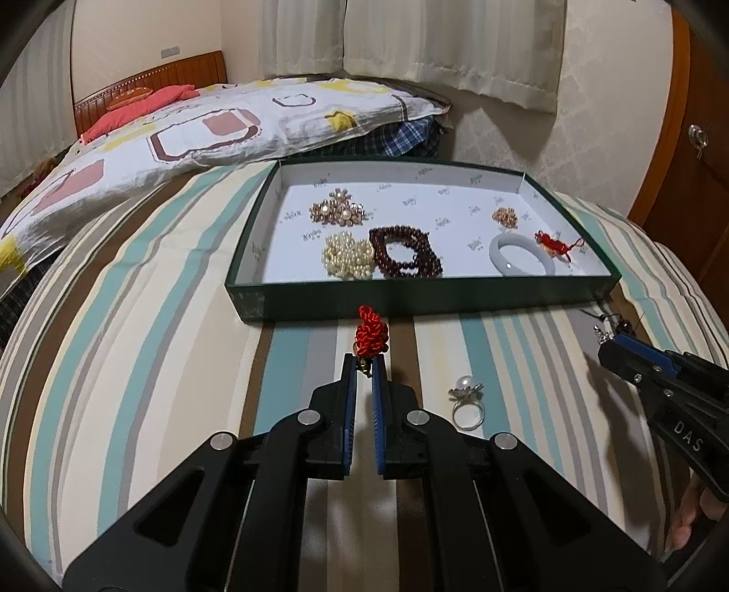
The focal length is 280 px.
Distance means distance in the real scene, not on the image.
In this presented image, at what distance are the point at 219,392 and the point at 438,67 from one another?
39.34 inches

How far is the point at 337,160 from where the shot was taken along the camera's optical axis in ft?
0.990

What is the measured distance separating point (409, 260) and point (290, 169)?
187 millimetres

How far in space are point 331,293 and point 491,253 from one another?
0.156 meters

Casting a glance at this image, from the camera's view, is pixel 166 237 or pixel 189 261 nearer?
pixel 189 261

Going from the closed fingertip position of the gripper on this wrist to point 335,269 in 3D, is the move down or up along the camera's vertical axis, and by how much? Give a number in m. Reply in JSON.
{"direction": "up", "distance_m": 0.053}

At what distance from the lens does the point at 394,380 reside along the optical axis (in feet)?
0.508

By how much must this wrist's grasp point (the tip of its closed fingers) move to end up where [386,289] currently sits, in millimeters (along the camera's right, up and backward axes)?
(13, 37, -33)

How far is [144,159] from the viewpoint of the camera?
14.98 inches

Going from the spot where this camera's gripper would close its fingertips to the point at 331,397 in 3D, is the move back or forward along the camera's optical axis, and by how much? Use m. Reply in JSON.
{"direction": "back", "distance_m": 0.046}

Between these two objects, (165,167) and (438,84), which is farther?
(438,84)

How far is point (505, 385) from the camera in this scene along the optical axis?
152 mm

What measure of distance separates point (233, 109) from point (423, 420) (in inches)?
30.99

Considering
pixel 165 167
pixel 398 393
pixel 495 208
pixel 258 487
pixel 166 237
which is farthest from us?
pixel 165 167

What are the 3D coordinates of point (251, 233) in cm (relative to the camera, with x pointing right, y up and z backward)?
(-8.9, 4.8, -20.5)

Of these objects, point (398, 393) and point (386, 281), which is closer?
point (398, 393)

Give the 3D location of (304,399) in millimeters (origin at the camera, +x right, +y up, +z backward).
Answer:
(-33, -57, -144)

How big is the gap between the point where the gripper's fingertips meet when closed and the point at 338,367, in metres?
0.033

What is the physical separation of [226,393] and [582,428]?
22.5 centimetres

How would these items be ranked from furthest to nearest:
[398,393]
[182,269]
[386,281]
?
[182,269]
[386,281]
[398,393]

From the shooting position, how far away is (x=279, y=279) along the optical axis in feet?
0.669

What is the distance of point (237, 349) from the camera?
16.1 cm

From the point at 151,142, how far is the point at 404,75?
0.815 metres

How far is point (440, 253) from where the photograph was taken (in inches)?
9.28

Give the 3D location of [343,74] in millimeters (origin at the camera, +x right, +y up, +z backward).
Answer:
(-99, 1014, -1006)

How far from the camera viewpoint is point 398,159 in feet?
1.016

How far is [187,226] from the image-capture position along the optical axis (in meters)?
0.253
